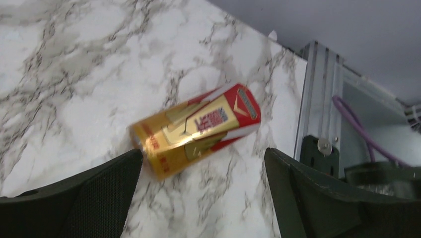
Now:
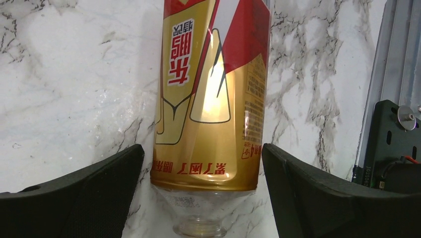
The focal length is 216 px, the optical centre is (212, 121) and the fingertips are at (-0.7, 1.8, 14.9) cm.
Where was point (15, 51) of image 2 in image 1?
[56, 127]
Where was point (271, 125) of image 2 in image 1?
[226, 161]
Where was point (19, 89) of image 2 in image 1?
[58, 152]
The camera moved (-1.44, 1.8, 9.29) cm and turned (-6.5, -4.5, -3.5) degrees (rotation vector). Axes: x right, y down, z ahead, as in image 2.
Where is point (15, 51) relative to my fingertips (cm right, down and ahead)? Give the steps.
Same point in image 1: (56, 127)
Lens distortion: small
With the camera's turn undone = (56, 127) rotated by (6.5, 4.5, 3.5) degrees = (80, 94)
Parallax in x = 80 - 15 = 65 px
Pixels from centre = 80 - 212 = -132 px
Depth = (focal length * move right - pixels from centre * move ahead) / parallax = (216 * (-1.44) - (-132) * 9.29) / 65 = (-311.04 - (-1226.28)) / 65 = 915.24 / 65 = 14.1 cm
Right of the camera = (x - centre x) * depth / focal length = (15 - 212) * 14.1 / 216 = -12.9 cm
Down from the camera = (y - centre y) * depth / focal length = (51 - 121) * 14.1 / 216 = -4.6 cm
Offset = (right, down, depth) - fingertips = (-12.9, -4.6, 14.1) - (-0.7, 1.8, 14.9) = (-12.2, -6.4, -0.8) cm
Is that point where the fingertips would close? no
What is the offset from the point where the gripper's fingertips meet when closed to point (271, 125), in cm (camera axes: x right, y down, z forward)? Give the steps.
Same point in image 1: (226, 161)
Lens distortion: small
With the camera's turn undone = (226, 161) rotated by (6.5, 4.5, 3.5) degrees = (241, 138)
Parallax in x = 241 - 271 = -30 px
Pixels from centre = 241 - 212 = 29 px
Depth = (focal length * move right - pixels from centre * move ahead) / parallax = (216 * (-1.44) - 29 * 9.29) / (-30) = (-311.04 - 269.41) / (-30) = -580.45 / (-30) = 19.3 cm
Right of the camera = (x - centre x) * depth / focal length = (271 - 212) * 19.3 / 216 = 5.3 cm
Down from the camera = (y - centre y) * depth / focal length = (125 - 121) * 19.3 / 216 = 0.4 cm
Offset = (right, down, depth) - fingertips = (5.3, 0.4, 19.3) - (-0.7, 1.8, 14.9) = (6.0, -1.4, 4.4) cm
Is that point where the fingertips would close? no
